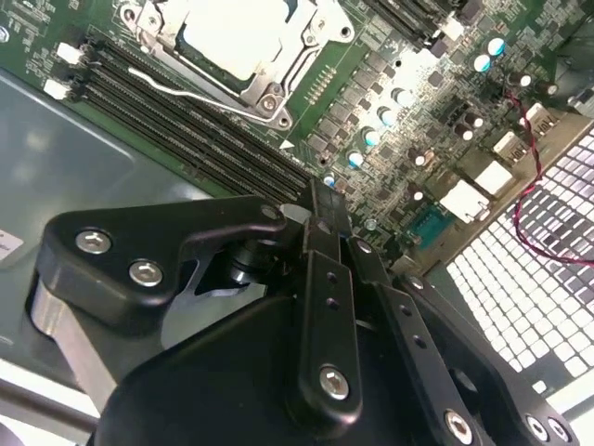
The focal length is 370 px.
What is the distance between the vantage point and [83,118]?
0.685ft

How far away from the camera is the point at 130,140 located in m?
0.215

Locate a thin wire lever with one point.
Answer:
[176,92]

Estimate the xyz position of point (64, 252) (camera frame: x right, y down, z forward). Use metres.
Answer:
(-0.041, 0.006, 0.065)

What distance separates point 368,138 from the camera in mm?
205

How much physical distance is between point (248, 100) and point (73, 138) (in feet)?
0.335

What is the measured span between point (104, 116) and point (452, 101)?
0.646 feet

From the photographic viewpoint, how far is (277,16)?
0.179 m

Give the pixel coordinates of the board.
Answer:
(407, 122)

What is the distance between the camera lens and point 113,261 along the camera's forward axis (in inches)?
2.69

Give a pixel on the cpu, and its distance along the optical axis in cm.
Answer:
(236,32), 18.2 cm

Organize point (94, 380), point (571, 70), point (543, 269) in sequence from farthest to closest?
point (571, 70), point (543, 269), point (94, 380)

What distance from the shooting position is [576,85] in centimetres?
18.6

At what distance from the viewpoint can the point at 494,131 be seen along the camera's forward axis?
0.205 metres

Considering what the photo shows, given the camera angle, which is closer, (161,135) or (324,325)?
(324,325)

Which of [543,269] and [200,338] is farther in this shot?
[543,269]

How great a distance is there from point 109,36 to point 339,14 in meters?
0.120

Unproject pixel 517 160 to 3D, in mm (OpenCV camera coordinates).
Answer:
(122, -33, 200)

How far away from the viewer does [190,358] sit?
2.47 inches

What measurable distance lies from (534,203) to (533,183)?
13 mm
